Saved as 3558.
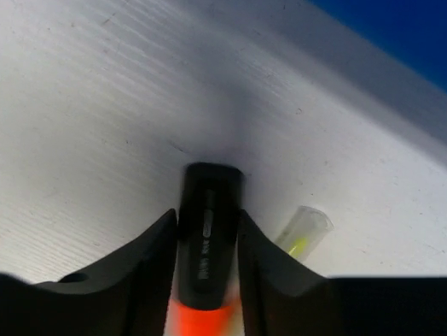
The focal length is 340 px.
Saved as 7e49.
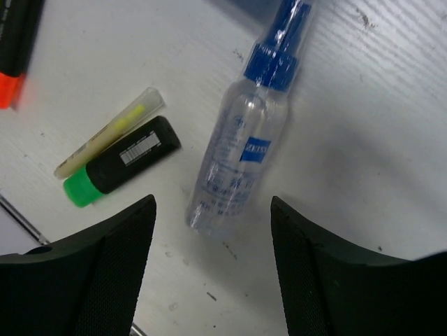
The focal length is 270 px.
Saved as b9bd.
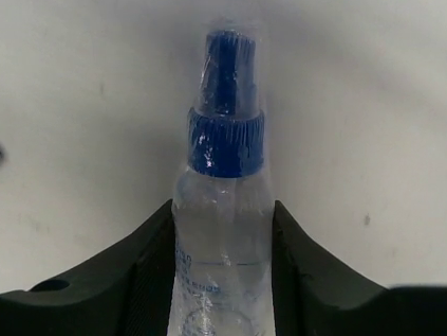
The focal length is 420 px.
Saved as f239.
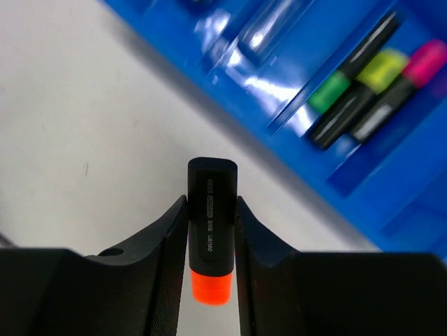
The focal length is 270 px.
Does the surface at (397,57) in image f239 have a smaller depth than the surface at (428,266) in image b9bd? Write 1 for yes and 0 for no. 0
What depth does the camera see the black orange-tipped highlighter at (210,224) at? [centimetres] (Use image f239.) 13.8
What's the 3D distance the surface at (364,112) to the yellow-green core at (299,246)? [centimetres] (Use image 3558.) 6.7
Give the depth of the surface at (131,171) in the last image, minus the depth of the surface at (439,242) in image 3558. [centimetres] 14.9
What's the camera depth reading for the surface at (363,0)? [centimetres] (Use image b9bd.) 11.9
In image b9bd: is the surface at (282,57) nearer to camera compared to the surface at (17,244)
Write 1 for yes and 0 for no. 1
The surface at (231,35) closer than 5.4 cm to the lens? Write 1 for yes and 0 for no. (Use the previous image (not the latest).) 0
